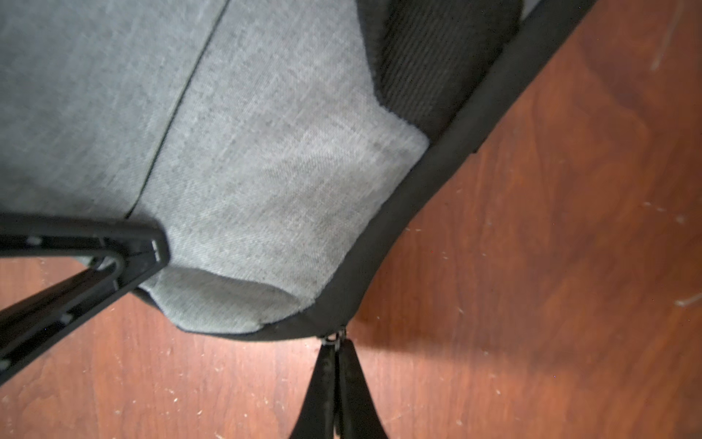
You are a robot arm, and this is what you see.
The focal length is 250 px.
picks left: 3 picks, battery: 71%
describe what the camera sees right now A grey fabric item with black trim, possibly a bag, lies on a reddish-brown wooden surface, with a black plastic piece at the left and dark gripper fingertips at the bottom edge.
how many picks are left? 3 picks
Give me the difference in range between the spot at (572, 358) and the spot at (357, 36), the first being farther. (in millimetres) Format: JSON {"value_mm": 28}
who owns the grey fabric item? Can't tell who owns it from a photo.
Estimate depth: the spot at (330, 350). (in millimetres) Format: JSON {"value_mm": 86}
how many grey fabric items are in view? Just one.
